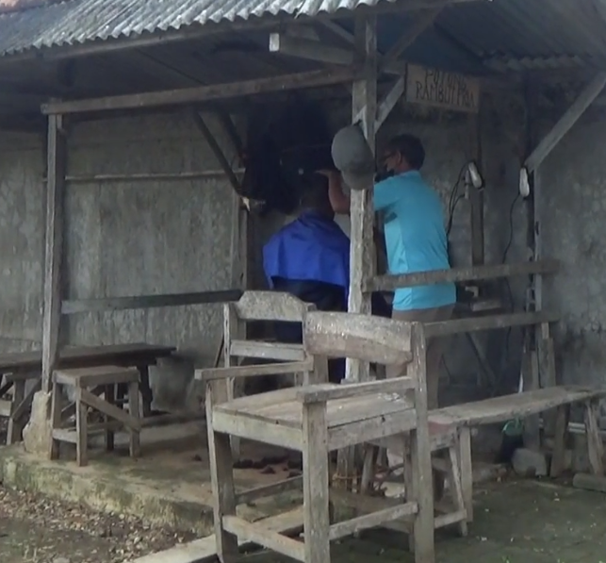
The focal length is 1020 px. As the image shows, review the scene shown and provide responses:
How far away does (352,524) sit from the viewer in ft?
15.4

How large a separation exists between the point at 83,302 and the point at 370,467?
2.72 metres

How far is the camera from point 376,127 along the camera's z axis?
5.79 metres

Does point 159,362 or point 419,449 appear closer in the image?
point 419,449

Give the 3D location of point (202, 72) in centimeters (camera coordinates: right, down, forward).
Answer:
(-77, -160, 780)

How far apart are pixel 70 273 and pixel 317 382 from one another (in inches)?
213

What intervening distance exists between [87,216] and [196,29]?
15.7 feet

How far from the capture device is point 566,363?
7.09 m

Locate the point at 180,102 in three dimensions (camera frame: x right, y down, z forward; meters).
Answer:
(-0.82, -1.19, 6.77)

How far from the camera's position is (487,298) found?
281 inches

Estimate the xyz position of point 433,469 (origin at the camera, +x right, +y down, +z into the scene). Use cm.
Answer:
(73, 106, 573)

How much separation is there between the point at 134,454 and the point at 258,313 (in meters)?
1.55

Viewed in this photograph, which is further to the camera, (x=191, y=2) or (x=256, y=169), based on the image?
(x=256, y=169)

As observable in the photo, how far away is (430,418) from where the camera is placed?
5641 mm

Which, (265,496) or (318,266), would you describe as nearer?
(265,496)

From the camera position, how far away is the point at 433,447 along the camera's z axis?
212 inches

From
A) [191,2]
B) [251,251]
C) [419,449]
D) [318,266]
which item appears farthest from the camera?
[251,251]

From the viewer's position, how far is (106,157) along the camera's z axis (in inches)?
393

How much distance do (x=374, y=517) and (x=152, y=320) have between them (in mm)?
5197

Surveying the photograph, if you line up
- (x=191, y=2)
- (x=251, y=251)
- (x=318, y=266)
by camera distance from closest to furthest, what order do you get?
(x=191, y=2)
(x=318, y=266)
(x=251, y=251)

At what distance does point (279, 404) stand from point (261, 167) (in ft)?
11.9

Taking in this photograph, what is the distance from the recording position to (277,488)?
17.6 feet

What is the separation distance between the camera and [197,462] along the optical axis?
23.5 ft
